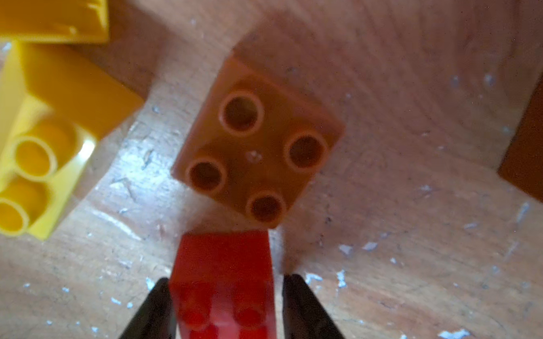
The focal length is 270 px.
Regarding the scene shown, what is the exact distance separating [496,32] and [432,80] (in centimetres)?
1.8

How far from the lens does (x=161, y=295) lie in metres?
0.084

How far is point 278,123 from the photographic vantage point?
0.061m

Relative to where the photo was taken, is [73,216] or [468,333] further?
[468,333]

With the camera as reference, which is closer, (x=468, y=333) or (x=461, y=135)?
(x=461, y=135)

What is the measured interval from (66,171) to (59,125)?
11 millimetres

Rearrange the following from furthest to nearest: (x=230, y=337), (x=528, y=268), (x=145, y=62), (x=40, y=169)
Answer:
(x=528, y=268), (x=230, y=337), (x=145, y=62), (x=40, y=169)

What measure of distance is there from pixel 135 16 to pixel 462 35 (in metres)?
0.087

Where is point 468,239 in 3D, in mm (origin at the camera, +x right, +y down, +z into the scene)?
(66, 21, 108)

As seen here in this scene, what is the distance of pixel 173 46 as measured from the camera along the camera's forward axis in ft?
0.229

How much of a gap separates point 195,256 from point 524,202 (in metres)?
0.107

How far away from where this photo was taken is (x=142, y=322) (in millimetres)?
73

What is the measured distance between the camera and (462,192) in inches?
3.92

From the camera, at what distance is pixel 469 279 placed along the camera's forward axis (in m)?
0.117

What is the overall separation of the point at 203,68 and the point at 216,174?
1.17 inches

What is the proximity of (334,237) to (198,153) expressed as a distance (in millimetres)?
63

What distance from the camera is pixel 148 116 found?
7.8 cm

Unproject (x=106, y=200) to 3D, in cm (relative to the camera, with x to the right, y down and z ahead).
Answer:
(-5.9, 1.0, 9.0)

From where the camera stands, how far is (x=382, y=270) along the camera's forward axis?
0.368ft

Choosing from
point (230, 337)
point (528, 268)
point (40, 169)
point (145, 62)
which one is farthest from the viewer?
point (528, 268)

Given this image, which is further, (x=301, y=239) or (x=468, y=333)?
(x=468, y=333)

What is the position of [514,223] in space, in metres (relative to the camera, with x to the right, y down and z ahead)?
(0.079, 0.016, 0.107)

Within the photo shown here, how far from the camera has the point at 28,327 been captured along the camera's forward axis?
115mm
